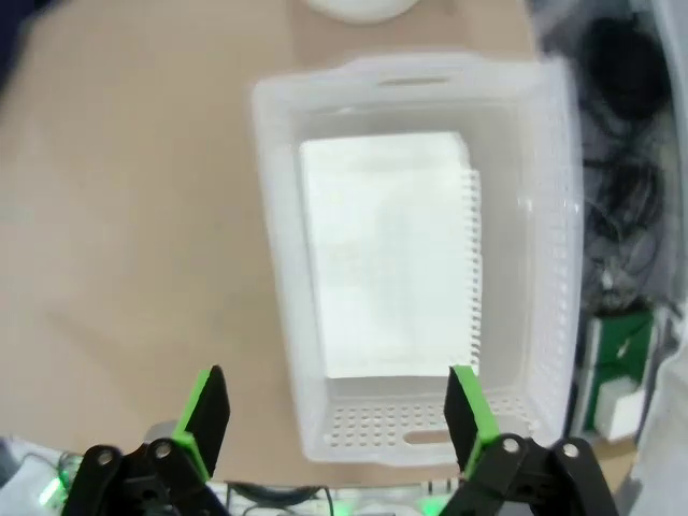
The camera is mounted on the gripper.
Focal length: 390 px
**Question:** How far is it from the surface at (574, 76) over to the white basket at (291, 270), in cm? Roughly is fine.
**Answer:** about 123 cm

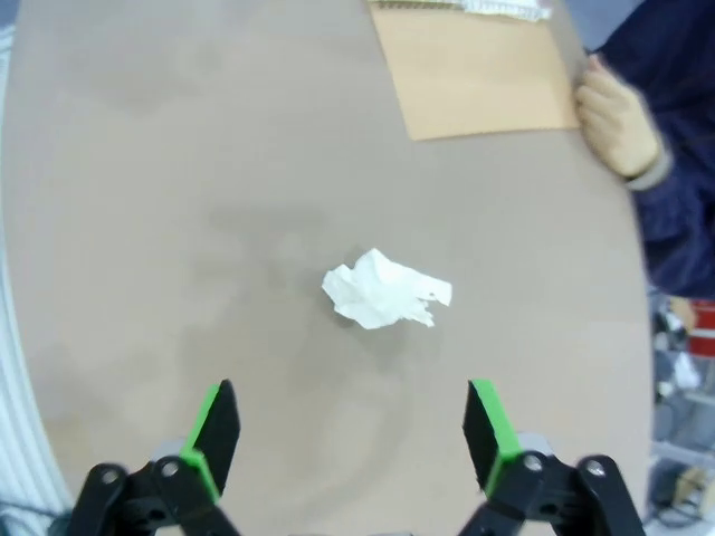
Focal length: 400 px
**Question:** How far is it from the surface at (331, 57) over to the paper ball at (385, 293), in cm? Roughly is fine.
**Answer:** about 20 cm

